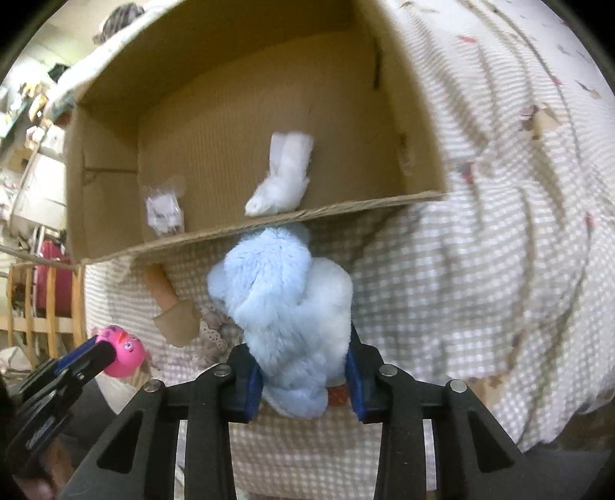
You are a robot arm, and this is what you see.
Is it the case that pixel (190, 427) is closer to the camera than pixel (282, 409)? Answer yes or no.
Yes.
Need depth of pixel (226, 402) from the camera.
It's about 6.8 centimetres away.
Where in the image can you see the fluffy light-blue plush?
(288, 304)
